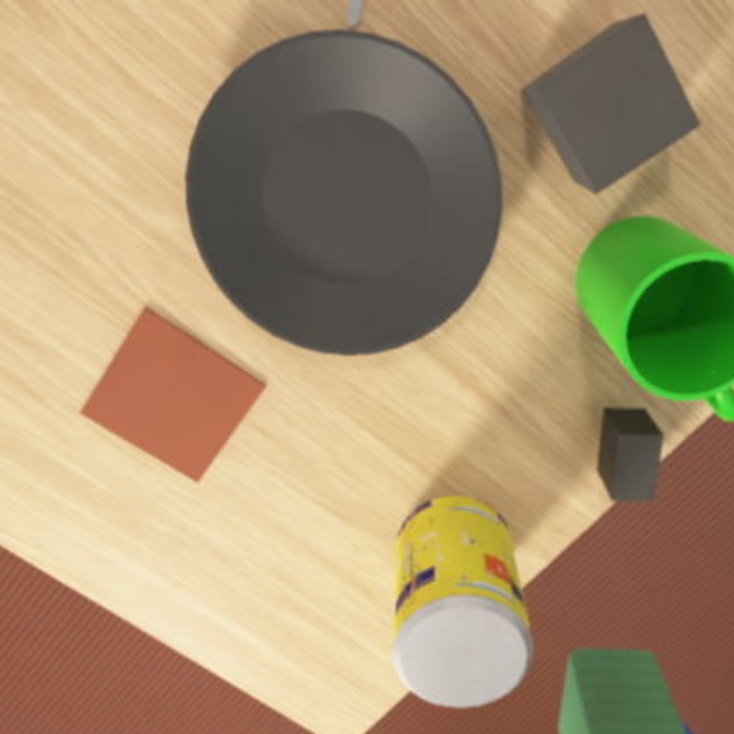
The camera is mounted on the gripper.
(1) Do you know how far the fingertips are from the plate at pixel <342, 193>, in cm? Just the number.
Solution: 34.5
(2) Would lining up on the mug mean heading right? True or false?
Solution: true
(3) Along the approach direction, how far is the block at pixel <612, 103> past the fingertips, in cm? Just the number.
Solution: 29.6
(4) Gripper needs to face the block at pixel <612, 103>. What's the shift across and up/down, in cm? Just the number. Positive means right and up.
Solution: (11.1, 6.1)
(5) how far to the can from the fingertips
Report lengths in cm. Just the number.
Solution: 30.2
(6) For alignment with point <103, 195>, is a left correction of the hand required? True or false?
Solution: true
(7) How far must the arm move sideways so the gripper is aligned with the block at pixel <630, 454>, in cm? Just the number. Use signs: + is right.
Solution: 14.2
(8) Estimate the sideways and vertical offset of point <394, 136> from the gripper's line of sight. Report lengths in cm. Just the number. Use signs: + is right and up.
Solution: (1.1, 4.5)
